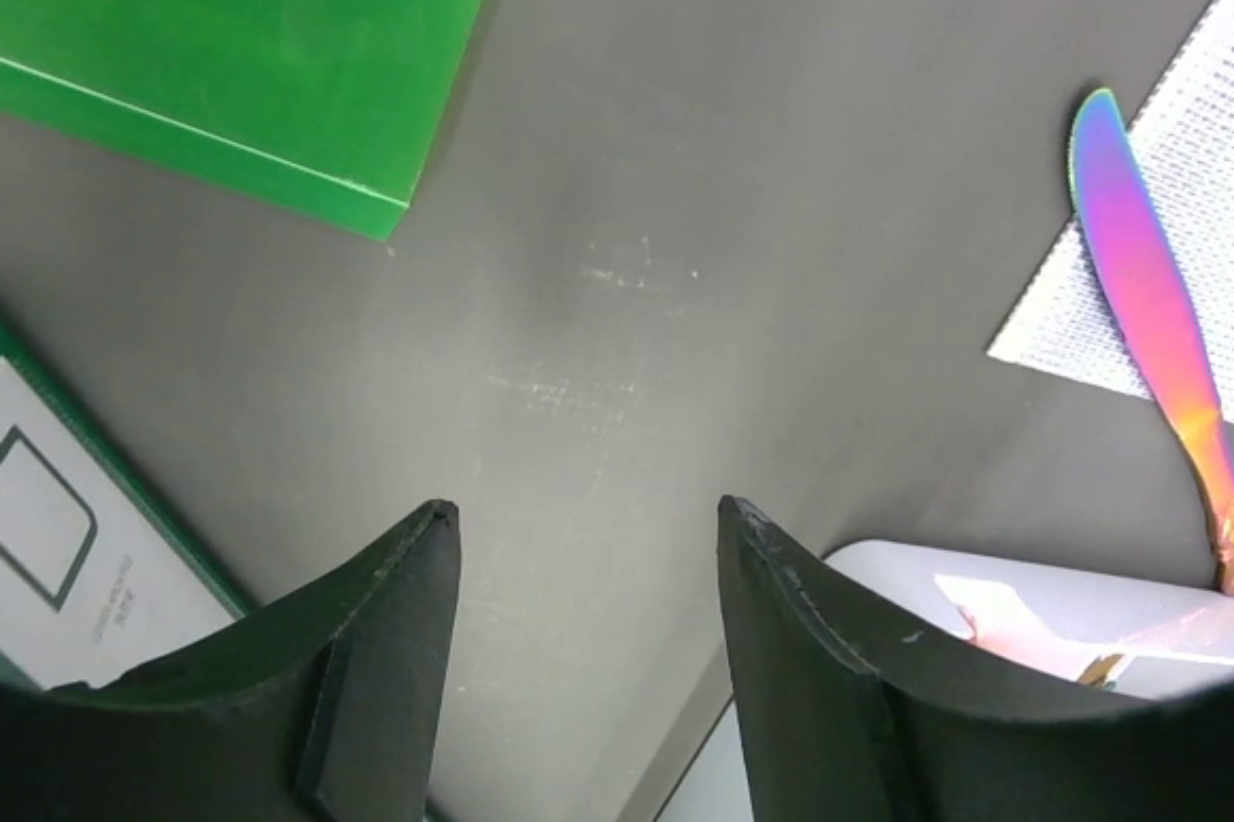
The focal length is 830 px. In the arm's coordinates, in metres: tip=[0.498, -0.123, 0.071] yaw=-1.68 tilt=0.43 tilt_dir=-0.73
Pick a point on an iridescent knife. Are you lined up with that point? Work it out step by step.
Iridescent knife: at (1124, 234)
Where the gripper would land: (533, 392)
Offset right in the image ~ 0.145 m
Offset up in the image ~ 0.027 m
Image right, in the arm's axes = (cos(yaw), sin(yaw)) = (cos(-1.68), sin(-1.68)) = (-0.109, -0.994)
Image up, in the arm's axes = (-sin(yaw), cos(yaw)) = (0.994, -0.109)
Move = offset right * image right + offset up * image up = 0.145 * (-0.109, -0.994) + 0.027 * (0.994, -0.109) = (0.011, -0.147) m
New position = tip + move = (0.498, -0.123) + (0.011, -0.147) = (0.509, -0.270) m
Distance to move = sqrt(0.011**2 + (-0.147)**2) = 0.147 m
Lined up (within 0.02 m)? 0.147 >= 0.02, so no
